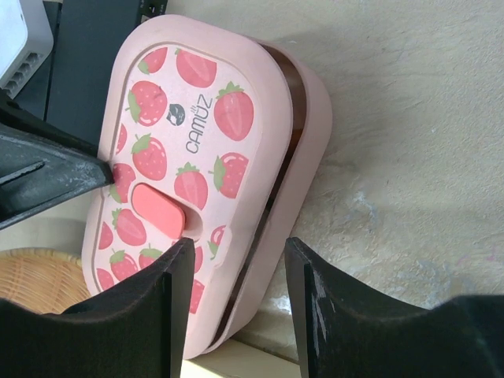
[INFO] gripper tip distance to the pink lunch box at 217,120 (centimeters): 6.0
